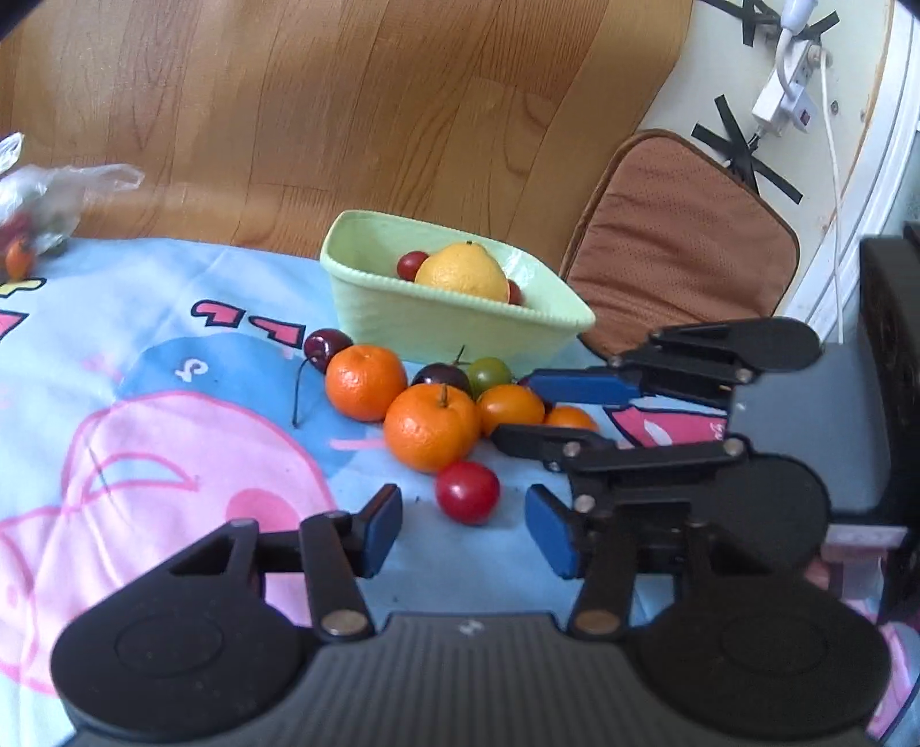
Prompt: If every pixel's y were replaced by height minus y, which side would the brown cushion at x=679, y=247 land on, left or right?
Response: Right.

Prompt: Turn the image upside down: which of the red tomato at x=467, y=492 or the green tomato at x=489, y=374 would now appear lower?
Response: The green tomato.

